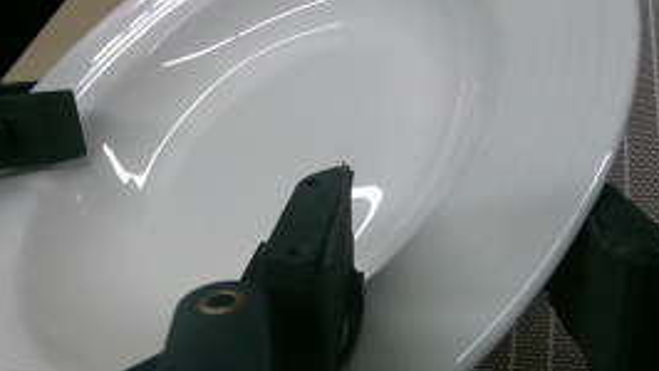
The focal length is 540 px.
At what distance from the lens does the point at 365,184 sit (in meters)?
0.147

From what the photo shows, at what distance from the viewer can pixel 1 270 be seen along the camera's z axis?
16.9 centimetres

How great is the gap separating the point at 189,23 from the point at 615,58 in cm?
17.0

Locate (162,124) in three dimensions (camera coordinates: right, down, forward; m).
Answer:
(-0.061, -0.023, 0.209)

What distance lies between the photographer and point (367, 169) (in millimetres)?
151

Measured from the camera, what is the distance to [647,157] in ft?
0.627

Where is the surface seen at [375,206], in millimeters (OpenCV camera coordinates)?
(12, 5, 137)

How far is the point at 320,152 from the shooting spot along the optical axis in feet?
0.555

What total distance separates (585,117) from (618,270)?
1.00 inches

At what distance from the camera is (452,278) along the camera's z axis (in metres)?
0.080

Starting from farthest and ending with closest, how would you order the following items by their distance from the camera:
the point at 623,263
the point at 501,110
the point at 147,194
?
1. the point at 147,194
2. the point at 501,110
3. the point at 623,263

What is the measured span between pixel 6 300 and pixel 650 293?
0.159m

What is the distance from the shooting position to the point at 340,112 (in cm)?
17.3

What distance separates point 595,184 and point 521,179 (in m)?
0.011

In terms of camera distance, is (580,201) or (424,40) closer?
(580,201)

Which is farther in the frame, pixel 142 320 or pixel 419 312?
pixel 142 320

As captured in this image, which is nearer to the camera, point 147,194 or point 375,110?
point 375,110

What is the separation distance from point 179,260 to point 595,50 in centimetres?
13.4

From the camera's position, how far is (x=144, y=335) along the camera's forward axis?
0.149 meters

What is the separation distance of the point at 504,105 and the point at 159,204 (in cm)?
13.4

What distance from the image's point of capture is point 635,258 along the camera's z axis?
0.064 metres

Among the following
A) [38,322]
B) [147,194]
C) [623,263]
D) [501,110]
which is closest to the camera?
[623,263]

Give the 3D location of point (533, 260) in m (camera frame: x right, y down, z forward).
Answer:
(0.029, 0.011, 0.073)
